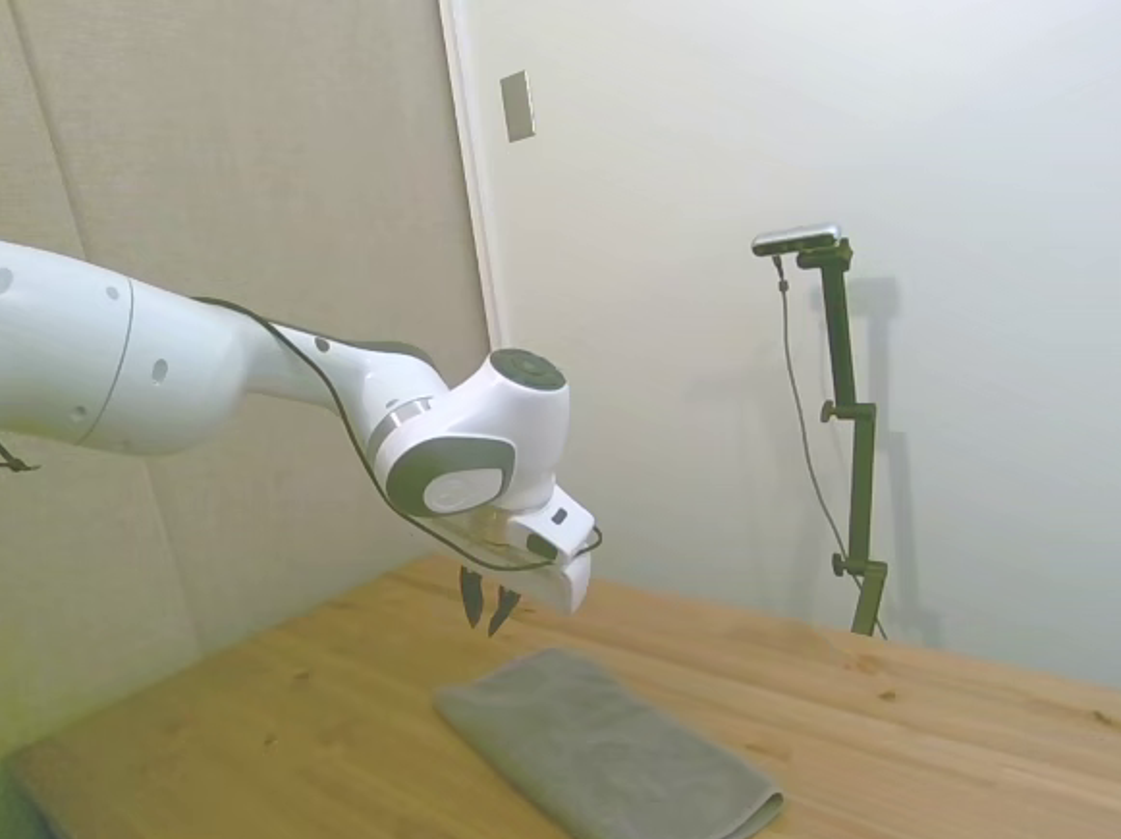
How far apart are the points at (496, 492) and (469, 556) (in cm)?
16.0
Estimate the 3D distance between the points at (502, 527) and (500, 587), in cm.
11.6
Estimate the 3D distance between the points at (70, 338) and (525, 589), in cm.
47.1
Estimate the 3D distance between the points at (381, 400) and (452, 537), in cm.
19.6
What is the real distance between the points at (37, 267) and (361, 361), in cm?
27.3
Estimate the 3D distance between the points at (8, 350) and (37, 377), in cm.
1.9
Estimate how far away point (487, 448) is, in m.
0.620
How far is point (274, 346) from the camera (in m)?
0.590
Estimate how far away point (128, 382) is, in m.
0.434
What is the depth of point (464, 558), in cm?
79.1
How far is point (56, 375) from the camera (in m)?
0.412
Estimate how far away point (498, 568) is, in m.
0.774
